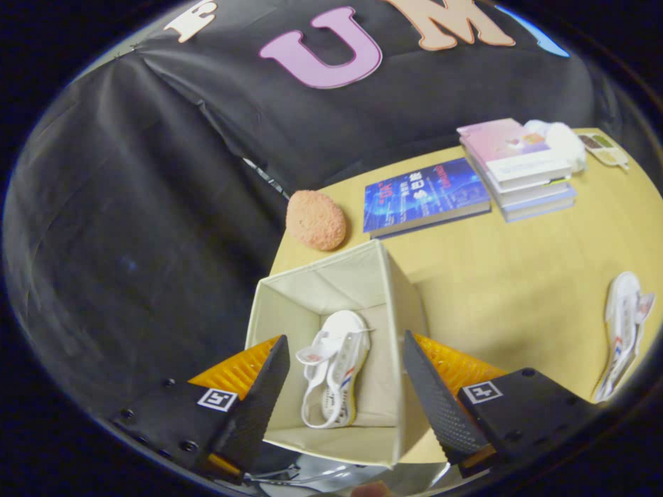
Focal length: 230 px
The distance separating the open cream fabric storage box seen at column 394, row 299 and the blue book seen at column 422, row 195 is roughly 328 mm.
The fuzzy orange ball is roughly 150 mm across.
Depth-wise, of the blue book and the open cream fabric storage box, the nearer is the open cream fabric storage box.
